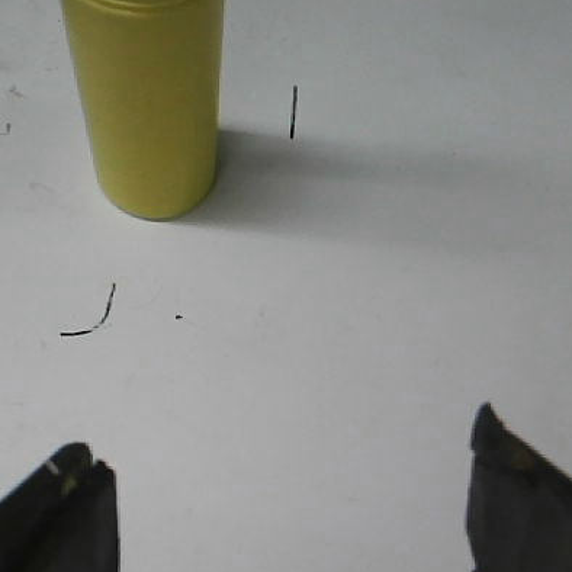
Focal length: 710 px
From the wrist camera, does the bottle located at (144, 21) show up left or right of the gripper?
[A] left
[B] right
[A]
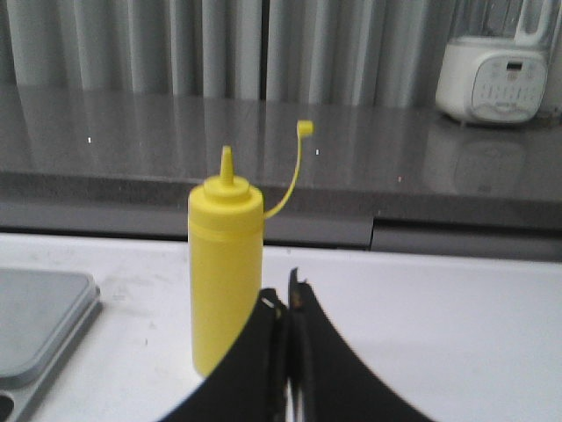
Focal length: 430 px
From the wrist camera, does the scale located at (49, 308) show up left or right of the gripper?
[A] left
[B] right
[A]
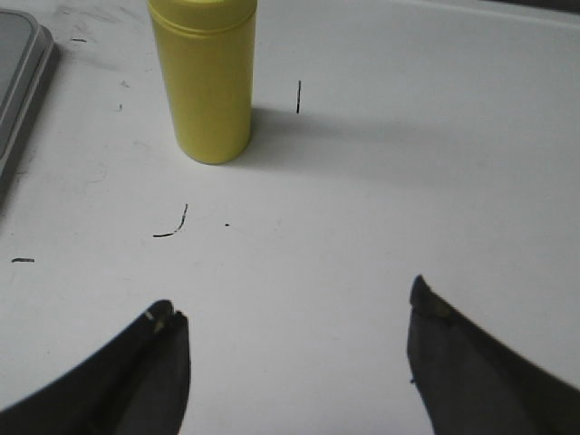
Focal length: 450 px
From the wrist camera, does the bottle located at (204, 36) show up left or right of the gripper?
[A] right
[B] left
[B]
